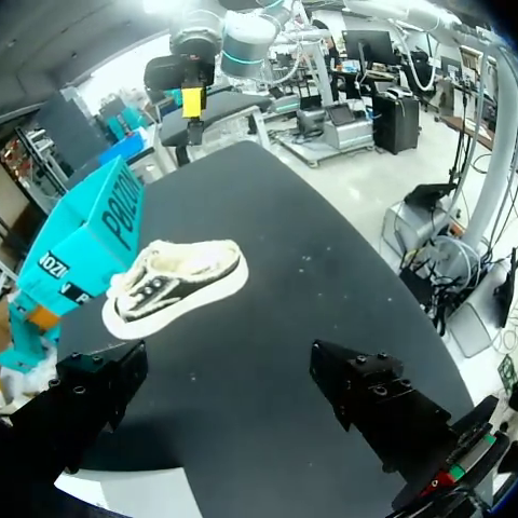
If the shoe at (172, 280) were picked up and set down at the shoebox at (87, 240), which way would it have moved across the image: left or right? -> left
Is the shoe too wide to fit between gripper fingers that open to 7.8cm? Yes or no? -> yes
